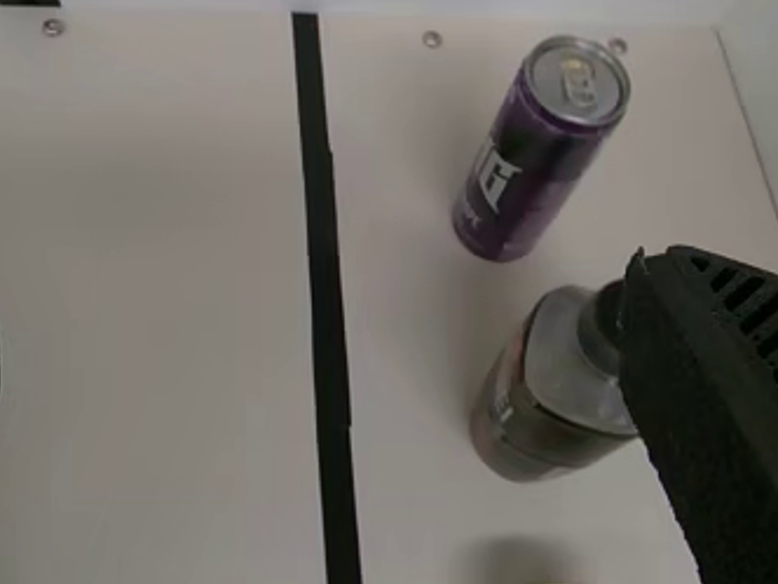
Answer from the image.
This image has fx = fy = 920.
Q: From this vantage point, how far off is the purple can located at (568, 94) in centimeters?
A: 45.3cm.
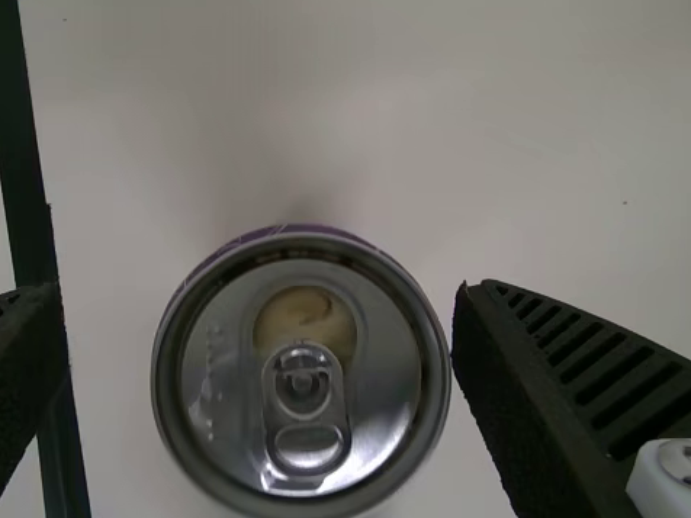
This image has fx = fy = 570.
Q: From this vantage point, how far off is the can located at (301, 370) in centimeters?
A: 10.4cm.
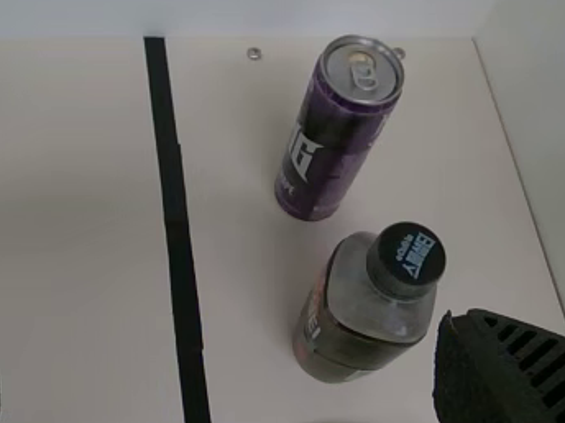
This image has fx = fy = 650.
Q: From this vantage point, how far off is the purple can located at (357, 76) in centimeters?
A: 40.1cm.
